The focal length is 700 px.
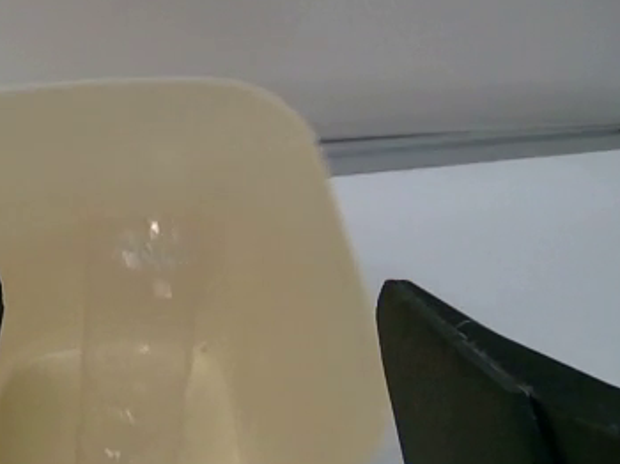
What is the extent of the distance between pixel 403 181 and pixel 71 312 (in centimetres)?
35.9

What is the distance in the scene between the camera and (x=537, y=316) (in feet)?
2.096

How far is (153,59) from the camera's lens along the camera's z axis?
546 mm

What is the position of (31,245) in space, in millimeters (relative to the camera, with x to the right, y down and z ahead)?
(-164, 8, 393)

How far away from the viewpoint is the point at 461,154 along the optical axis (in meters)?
0.738

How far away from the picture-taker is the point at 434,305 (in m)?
0.127

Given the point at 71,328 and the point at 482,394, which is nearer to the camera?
the point at 482,394

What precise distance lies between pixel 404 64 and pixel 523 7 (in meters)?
0.107

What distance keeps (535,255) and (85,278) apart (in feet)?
1.401

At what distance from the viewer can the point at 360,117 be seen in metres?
0.682

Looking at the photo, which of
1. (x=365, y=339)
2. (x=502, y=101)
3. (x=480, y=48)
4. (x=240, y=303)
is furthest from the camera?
(x=502, y=101)

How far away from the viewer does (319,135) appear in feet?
2.253

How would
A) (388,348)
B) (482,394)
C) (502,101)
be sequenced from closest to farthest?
(482,394) < (388,348) < (502,101)

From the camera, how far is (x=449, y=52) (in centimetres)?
63.7

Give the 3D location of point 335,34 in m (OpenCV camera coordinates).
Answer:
(0.020, -0.164, 0.581)

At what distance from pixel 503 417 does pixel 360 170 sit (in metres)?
0.609

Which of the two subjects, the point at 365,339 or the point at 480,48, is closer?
the point at 365,339

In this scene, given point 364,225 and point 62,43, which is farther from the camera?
point 364,225

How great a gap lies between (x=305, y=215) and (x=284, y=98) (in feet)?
1.029

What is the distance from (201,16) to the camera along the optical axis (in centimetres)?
52.4

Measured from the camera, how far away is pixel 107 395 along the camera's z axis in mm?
487

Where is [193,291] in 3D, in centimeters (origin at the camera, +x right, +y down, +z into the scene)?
(-7.8, 4.0, 46.5)

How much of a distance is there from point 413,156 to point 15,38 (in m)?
0.401
